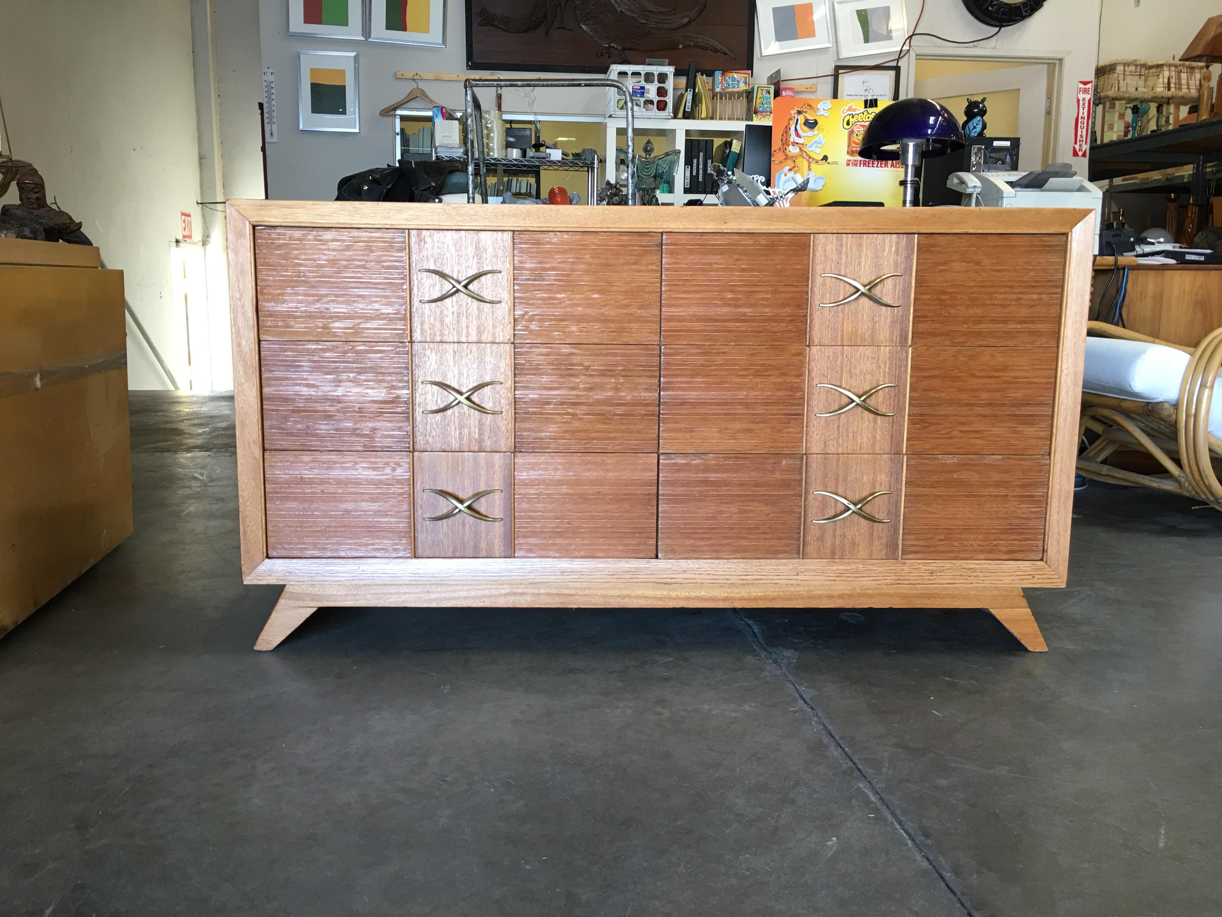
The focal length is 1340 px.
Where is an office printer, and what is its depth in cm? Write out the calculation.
Pixel: (1030, 189)
Edge pixels: (946, 182), (1102, 197)
Size in pixels = √((1102 − 946)² + (197 − 182)²) = 157 px
True size ≈ 47.4 cm
Depth = focal length × true size ÷ size in pixels = 1340 × 47.4 ÷ 157 = 404.6 cm
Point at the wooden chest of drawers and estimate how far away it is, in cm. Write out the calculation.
Pixel: (656, 404)
Edge pixels: (241, 404), (1072, 410)
Size in pixels = √((1072 − 241)² + (410 − 404)²) = 831 px
True size ≈ 161.9 cm
Depth = focal length × true size ÷ size in pixels = 1340 × 161.9 ÷ 831 = 261.1 cm
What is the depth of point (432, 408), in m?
2.595
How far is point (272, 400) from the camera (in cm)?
257.8
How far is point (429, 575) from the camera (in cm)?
262.9
